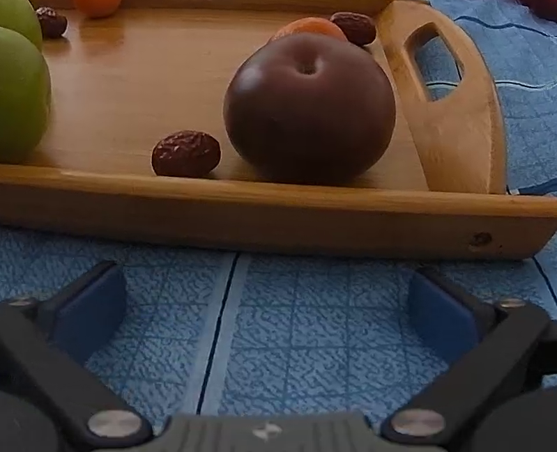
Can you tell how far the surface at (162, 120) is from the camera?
9.1 in.
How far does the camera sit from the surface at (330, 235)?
6.6 in.
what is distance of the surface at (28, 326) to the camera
3.2 in.
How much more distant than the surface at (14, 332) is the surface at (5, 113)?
3.6 in.
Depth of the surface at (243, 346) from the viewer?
5.8 in.
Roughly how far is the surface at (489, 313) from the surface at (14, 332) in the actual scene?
3.5 in.
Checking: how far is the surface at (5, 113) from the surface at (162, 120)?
3.1 in.
